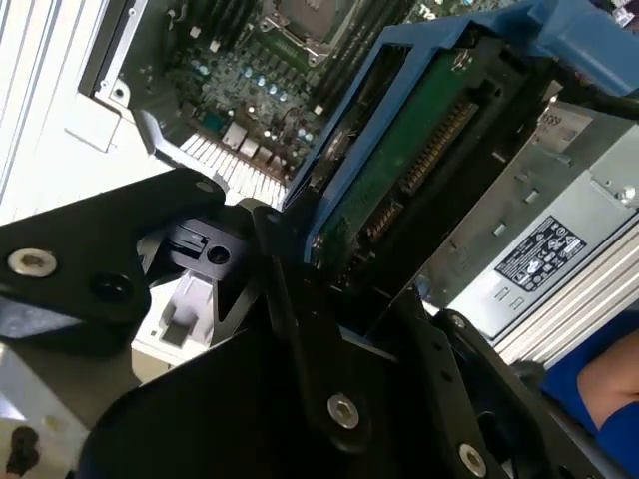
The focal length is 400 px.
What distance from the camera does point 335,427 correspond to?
6.3 cm

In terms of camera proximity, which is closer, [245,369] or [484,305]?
[245,369]

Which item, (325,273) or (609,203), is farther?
(609,203)

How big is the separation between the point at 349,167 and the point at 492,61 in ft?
0.177

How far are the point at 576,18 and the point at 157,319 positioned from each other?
1.995ft

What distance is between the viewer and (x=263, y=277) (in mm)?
97

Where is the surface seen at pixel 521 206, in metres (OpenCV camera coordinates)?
(0.181, -0.028, 0.348)

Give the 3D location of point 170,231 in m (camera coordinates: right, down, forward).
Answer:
(-0.039, -0.002, 0.104)

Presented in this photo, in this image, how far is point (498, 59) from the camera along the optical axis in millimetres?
90

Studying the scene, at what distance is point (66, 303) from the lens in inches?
2.44

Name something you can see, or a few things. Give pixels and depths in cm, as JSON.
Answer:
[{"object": "disk", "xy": [399, 170], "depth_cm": 10.5}]

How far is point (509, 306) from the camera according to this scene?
0.367 meters

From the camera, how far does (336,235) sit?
0.121 meters

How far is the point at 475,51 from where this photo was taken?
0.316ft

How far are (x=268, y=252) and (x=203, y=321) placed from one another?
1.685ft

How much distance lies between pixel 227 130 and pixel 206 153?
60 mm

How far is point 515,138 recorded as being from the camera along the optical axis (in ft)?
0.307

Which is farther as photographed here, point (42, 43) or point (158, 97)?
point (42, 43)
